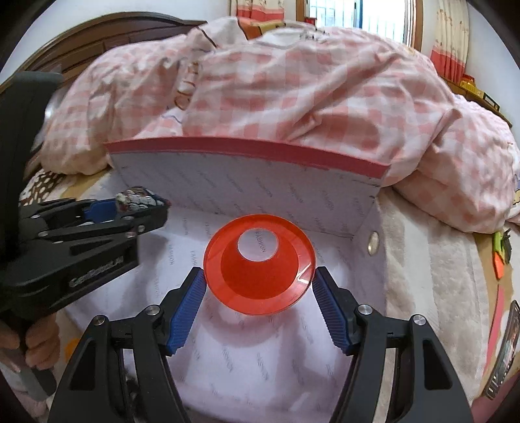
(1) Which way, leftward or rightward in the camera's view, must the orange cone be slid to knock into the beanbag?
Solution: leftward
(2) If you convert top-origin pixel y to y-up coordinates using y' = height - y, which has the smaller y', the beanbag or the orange cone?
Solution: the orange cone
(3) A vertical partition drawn in the image halfway between the beanbag and the orange cone splits the picture in two. Which part holds the orange cone: left or right?
Solution: right
